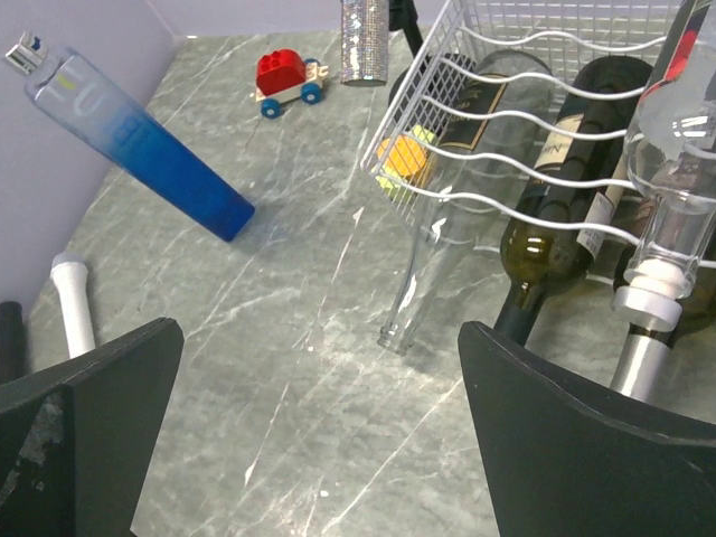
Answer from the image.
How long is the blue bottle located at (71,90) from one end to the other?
30.4 cm
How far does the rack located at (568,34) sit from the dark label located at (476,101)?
8.9 cm
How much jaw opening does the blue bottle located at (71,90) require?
5.8 cm
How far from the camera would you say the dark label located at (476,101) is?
44.4 cm
